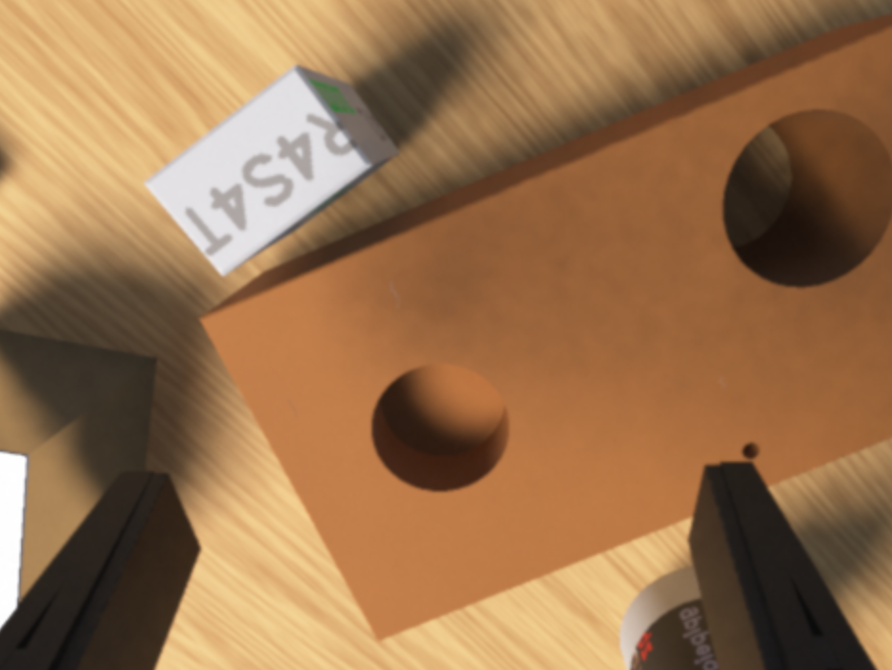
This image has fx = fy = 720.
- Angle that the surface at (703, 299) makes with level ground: 0 deg
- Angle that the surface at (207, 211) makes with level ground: 0 deg
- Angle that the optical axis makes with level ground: 74 deg
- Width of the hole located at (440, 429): 1 in
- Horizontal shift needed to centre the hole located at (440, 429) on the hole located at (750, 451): 3 in
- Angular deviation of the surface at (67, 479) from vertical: 0 deg
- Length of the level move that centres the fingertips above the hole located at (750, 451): 3 in
